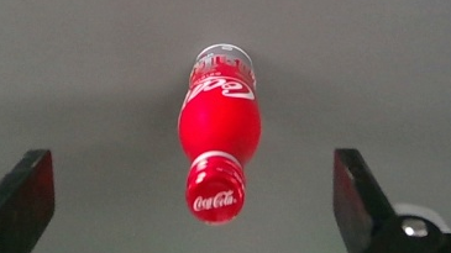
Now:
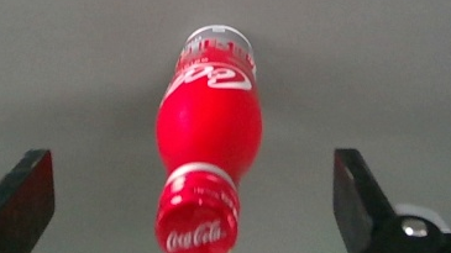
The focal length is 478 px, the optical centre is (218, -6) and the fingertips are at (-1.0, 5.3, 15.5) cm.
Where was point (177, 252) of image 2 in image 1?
[201, 211]
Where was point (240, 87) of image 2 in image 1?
[246, 97]
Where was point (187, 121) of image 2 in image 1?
[206, 121]
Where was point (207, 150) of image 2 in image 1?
[222, 143]
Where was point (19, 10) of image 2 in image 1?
[58, 20]
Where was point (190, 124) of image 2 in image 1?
[209, 122]
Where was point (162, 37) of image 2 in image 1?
[178, 51]
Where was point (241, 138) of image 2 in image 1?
[246, 136]
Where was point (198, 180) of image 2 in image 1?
[217, 162]
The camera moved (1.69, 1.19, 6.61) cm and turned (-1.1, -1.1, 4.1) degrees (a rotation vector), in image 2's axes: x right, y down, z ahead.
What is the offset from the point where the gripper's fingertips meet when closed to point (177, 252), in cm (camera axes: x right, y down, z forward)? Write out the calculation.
In image 1: (201, 211)
Lens distortion: small
Corrected for the turn = (201, 211) rotated by (1.1, 1.1, -4.1) degrees = (225, 200)
Shift in y = 200 - 252 = -52 px
Pixels from centre = 200 - (-6) = 206 px
Depth = (focal length * move down - pixels from centre * move ahead) / shift = (478 * 1.19 - 206 * 6.61) / (-52) = (568.82 - 1361.66) / (-52) = -792.84 / (-52) = 15.2 cm
Right of the camera = (x - centre x) * depth / focal length = (177 - 218) * 15.2 / 478 = -1.3 cm
Down from the camera = (y - centre y) * depth / focal length = (252 - (-6)) * 15.2 / 478 = 8.2 cm
From the fingertips = (right, down, depth) - fingertips = (-1.3, 8.2, 15.2) - (-1.0, 5.3, 15.5) = (-0.3, 2.9, -0.3) cm
Would the fingertips close on that exact spot? no
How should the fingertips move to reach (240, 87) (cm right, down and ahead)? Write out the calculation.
In image 1: (246, 97)
Lens distortion: small
Corrected for the turn = (246, 97) rotated by (1.1, 1.1, -4.1) degrees = (262, 85)
Shift in x = 262 - 240 = 22 px
Pixels from centre = 262 - 218 = 44 px
Depth = (focal length * move right - pixels from centre * move ahead) / shift = (478 * 1.69 - 44 * 6.61) / 22 = (807.82 - 290.84) / 22 = 516.98 / 22 = 23.5 cm
Right of the camera = (x - centre x) * depth / focal length = (240 - 218) * 23.5 / 478 = 1.1 cm
Down from the camera = (y - centre y) * depth / focal length = (87 - (-6)) * 23.5 / 478 = 4.6 cm
From the fingertips = (right, down, depth) - fingertips = (1.1, 4.6, 23.5) - (-1.0, 5.3, 15.5) = (2.1, -0.7, 8.0) cm
Would the fingertips close on that exact spot? no
